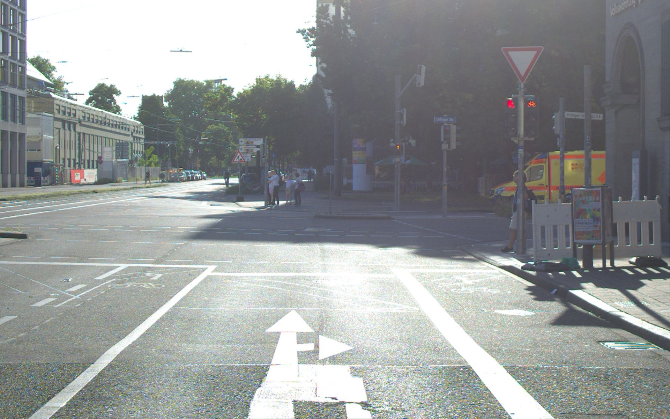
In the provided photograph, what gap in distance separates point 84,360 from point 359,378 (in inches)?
88.8

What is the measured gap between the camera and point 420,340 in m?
11.5

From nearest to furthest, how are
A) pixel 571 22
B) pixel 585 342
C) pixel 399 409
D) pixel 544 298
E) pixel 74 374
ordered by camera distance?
1. pixel 399 409
2. pixel 74 374
3. pixel 585 342
4. pixel 544 298
5. pixel 571 22

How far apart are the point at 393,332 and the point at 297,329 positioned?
0.99 m

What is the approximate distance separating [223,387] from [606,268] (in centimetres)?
1173

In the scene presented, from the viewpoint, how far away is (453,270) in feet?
67.4

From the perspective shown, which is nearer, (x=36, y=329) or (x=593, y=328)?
(x=36, y=329)

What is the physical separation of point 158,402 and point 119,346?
2419mm

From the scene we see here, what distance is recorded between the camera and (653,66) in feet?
86.8

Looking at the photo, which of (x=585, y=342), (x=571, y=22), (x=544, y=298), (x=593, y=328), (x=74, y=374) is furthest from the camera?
(x=571, y=22)

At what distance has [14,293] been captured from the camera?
15.1 m

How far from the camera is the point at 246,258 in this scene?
2226 cm

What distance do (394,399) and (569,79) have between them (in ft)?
168

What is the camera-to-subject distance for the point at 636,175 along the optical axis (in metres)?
29.1

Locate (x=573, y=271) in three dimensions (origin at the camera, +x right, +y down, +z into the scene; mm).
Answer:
(3727, 1018, 18526)

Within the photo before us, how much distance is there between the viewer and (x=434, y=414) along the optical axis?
7.89 metres

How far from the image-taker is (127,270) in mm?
19187

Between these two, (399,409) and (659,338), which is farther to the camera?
(659,338)

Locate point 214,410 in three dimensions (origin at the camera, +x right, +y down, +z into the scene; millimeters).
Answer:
(-763, 1315, 7703)

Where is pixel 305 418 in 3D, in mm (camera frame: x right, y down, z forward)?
(-174, 1350, 7628)

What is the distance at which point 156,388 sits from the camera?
857cm

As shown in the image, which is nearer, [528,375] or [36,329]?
[528,375]

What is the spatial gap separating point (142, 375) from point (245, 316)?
4010 mm
